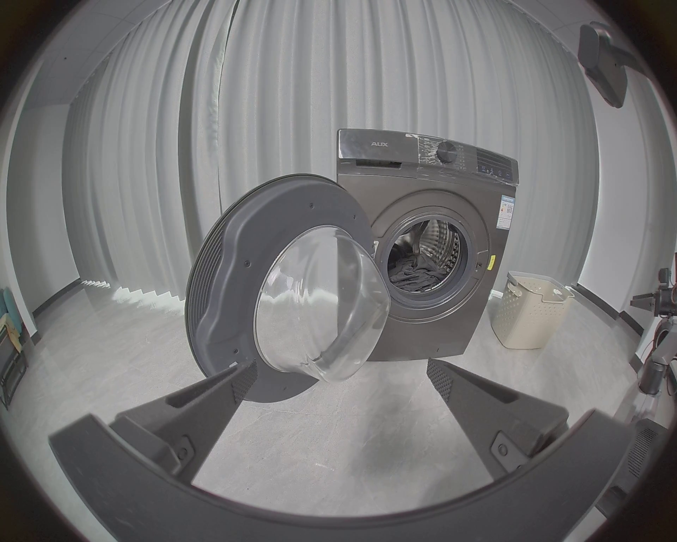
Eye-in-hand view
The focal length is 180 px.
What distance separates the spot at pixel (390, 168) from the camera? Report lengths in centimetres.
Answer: 43.2 cm
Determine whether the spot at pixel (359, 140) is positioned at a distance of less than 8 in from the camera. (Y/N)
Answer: N
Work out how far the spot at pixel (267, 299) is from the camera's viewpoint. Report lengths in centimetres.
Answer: 23.6 cm
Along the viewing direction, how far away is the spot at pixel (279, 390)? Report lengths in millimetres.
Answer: 302 mm
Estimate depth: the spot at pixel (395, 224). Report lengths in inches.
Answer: 19.8 in
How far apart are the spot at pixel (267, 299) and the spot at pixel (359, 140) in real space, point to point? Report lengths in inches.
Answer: 17.2 in
